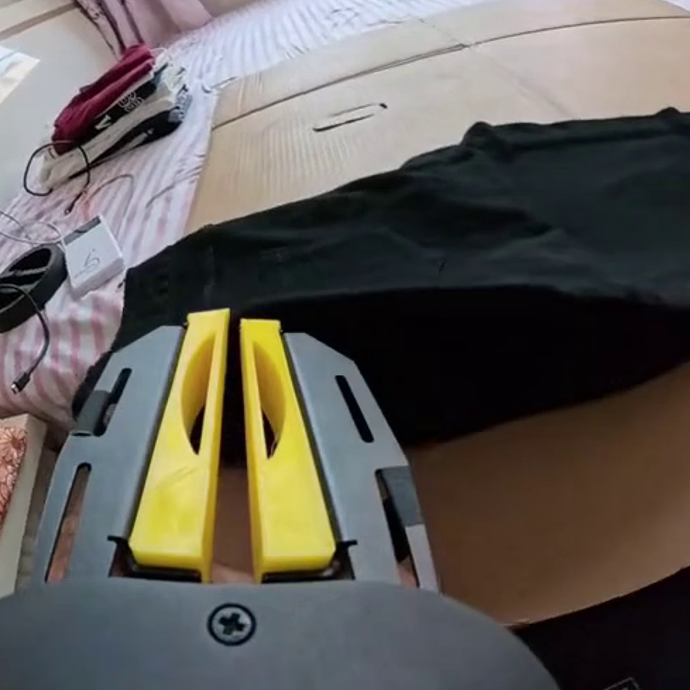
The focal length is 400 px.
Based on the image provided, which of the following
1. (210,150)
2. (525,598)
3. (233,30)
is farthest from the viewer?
(233,30)

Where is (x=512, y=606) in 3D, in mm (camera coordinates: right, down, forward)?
(126, 174, 236)

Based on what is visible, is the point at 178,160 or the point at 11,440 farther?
the point at 178,160

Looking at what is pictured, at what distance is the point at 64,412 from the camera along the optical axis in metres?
0.549

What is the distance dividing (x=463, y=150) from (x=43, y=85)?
181.2 centimetres

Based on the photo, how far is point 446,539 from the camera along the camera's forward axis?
0.268 meters

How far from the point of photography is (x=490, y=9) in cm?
78.6

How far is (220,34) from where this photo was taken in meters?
1.522

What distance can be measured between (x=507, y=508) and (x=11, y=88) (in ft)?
6.237

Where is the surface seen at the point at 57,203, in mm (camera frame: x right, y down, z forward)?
(-743, -378, 812)

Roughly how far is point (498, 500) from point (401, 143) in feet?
1.571

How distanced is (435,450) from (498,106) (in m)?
0.513

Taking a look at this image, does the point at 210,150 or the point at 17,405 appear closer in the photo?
the point at 17,405

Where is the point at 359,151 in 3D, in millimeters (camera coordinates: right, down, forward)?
(33, -285, 560)

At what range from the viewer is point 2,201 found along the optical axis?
0.879 meters

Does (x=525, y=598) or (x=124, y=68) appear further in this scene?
(x=124, y=68)

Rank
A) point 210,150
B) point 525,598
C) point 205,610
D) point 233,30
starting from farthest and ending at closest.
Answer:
point 233,30 > point 210,150 > point 525,598 > point 205,610

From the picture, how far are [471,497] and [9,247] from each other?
1072 millimetres

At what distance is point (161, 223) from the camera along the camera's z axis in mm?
632

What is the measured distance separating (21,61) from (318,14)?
1303mm

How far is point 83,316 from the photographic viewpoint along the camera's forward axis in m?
0.519

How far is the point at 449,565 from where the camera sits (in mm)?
259

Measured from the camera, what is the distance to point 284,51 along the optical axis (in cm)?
107.4
